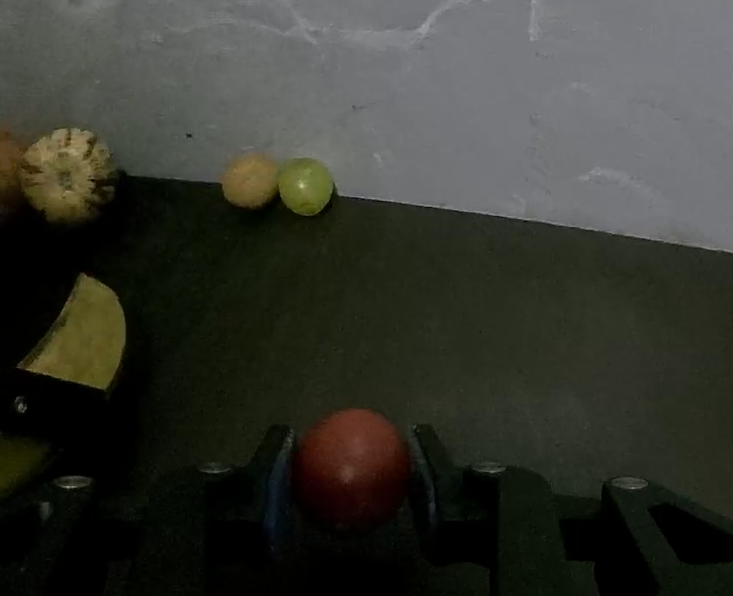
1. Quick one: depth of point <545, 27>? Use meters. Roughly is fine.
around 0.22 meters
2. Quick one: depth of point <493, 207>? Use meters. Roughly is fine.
around 0.29 meters
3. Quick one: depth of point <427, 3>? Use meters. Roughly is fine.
around 0.23 meters
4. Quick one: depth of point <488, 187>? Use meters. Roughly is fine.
around 0.28 meters
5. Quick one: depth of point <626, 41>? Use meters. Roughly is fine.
around 0.21 meters
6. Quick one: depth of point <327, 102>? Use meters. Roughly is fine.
around 0.28 meters
